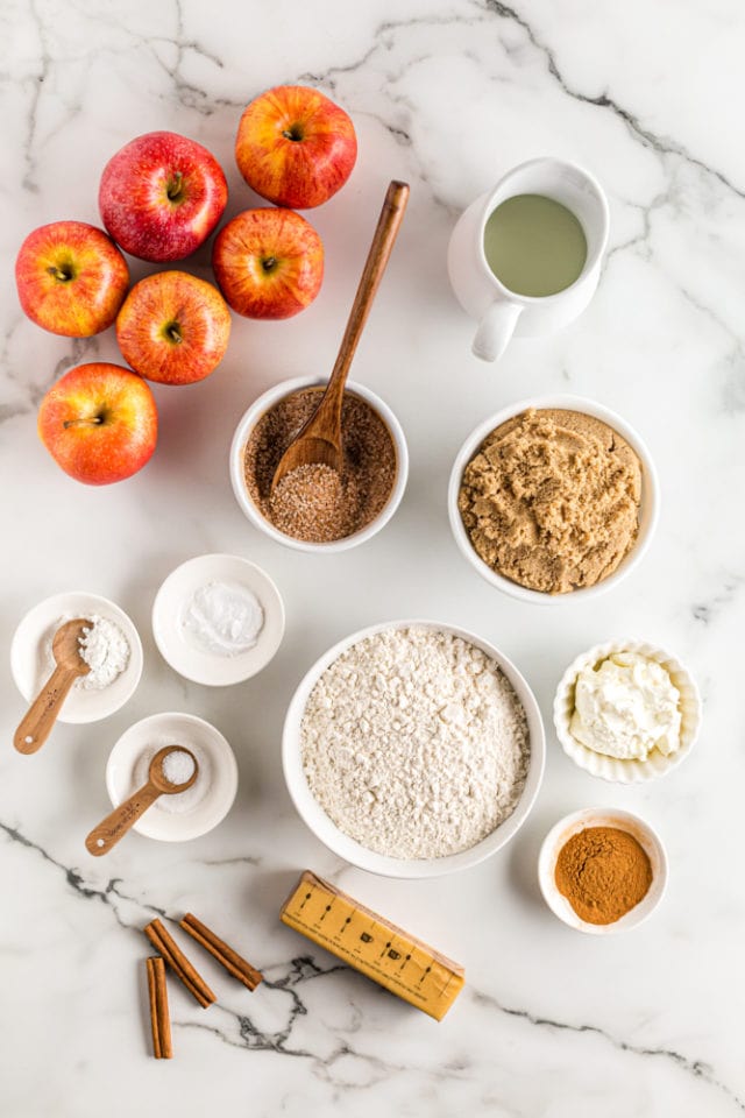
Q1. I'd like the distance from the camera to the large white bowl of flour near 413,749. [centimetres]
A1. 85.8

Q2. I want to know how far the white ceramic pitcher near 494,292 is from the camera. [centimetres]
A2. 82.6

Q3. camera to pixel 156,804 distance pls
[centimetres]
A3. 90.1

